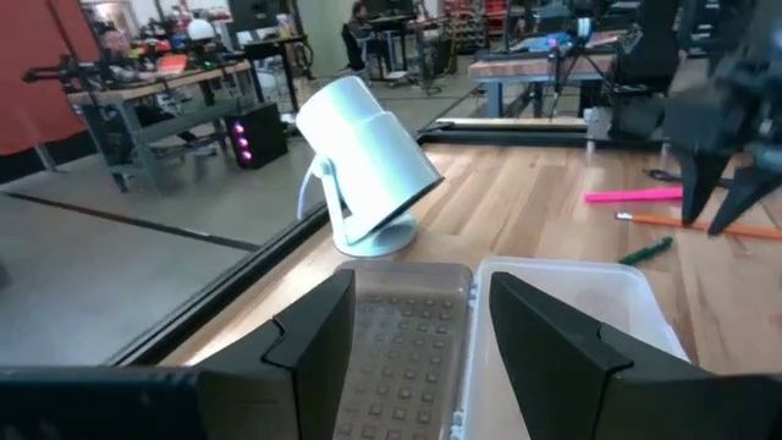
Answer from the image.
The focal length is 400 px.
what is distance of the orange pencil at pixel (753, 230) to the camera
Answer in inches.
16.0 inches

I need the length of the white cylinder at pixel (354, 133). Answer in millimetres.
152 millimetres

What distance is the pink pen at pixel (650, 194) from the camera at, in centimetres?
49.7 centimetres

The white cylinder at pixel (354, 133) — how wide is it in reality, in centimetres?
8.6 centimetres

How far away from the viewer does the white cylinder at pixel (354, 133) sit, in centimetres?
40.4 centimetres

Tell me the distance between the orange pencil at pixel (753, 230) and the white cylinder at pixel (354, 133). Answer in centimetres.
42.5 centimetres

